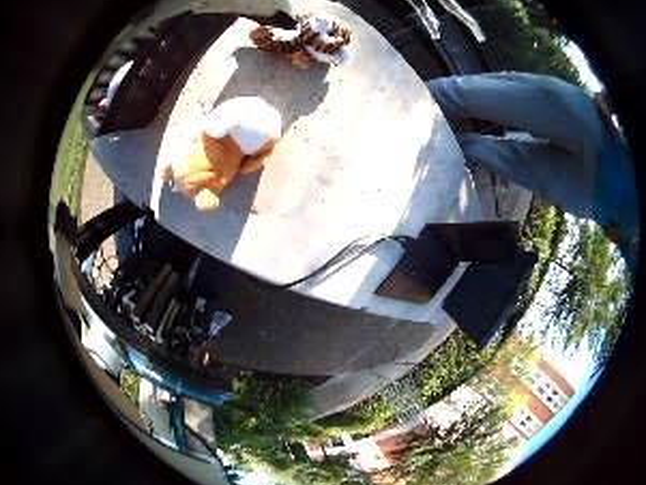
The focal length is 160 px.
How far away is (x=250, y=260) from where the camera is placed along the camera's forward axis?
319mm

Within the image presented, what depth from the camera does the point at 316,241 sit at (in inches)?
13.07

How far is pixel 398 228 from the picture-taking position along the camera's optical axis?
14.54 inches

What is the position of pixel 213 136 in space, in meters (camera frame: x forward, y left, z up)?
(0.140, 0.130, 0.115)

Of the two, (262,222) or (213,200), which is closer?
(213,200)

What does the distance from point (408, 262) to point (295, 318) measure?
960mm

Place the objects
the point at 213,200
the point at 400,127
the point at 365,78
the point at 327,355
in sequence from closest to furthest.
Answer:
the point at 213,200 < the point at 365,78 < the point at 400,127 < the point at 327,355

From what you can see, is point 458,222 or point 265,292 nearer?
point 458,222

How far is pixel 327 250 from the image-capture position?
0.35 meters

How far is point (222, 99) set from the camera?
169 mm

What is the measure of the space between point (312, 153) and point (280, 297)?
0.94 metres

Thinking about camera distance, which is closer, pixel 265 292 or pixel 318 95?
pixel 318 95

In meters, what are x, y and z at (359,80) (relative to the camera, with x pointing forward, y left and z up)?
(0.200, -0.060, 0.296)

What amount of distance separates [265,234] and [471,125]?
1.14m

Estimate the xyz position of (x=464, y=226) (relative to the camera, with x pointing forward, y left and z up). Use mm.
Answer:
(285, -323, 27)

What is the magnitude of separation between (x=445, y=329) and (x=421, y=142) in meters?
3.53

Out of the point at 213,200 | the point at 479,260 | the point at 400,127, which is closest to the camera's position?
the point at 213,200

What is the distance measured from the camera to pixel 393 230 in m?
0.37

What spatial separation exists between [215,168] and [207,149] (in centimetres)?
2.6

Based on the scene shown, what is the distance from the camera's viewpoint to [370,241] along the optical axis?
365mm

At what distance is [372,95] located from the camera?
218 millimetres

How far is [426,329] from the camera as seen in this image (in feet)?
6.47

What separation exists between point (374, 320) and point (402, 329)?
62.3cm
